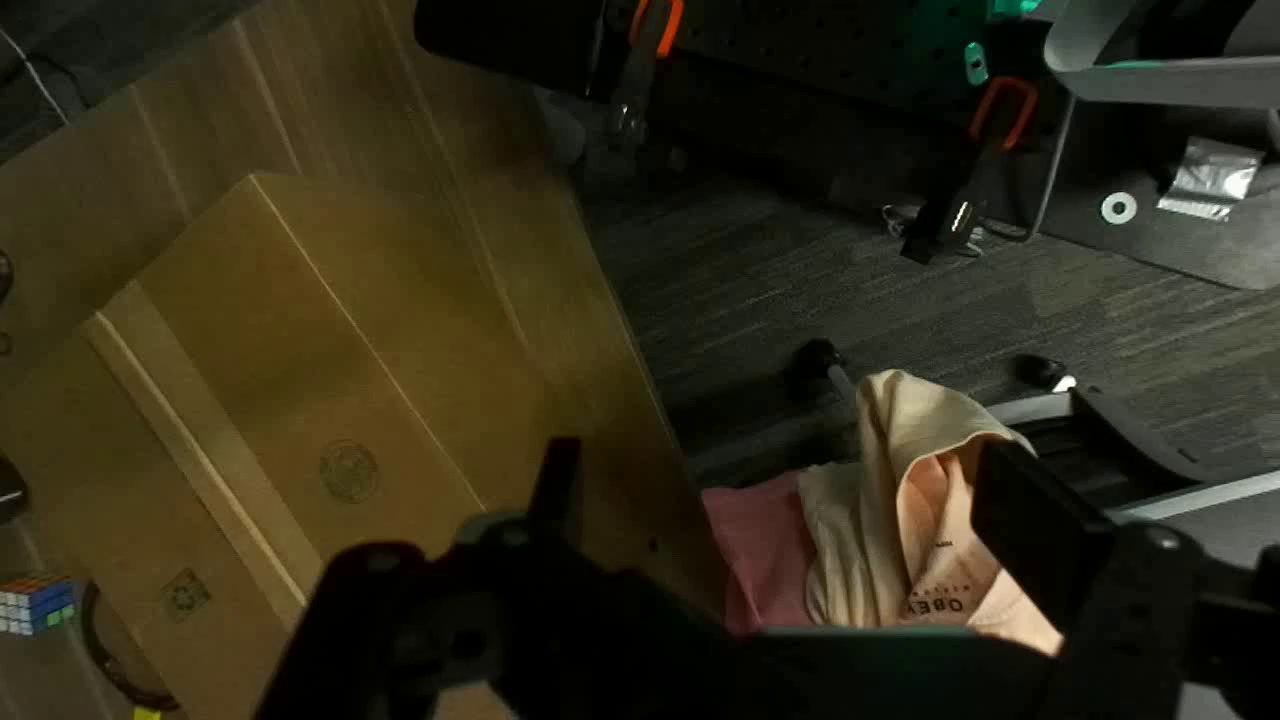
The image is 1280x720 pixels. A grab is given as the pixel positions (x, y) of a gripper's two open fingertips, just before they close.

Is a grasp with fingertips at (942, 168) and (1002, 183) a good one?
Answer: Yes

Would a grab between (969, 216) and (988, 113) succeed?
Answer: No

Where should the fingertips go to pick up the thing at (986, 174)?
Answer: [[945, 155], [1014, 174]]

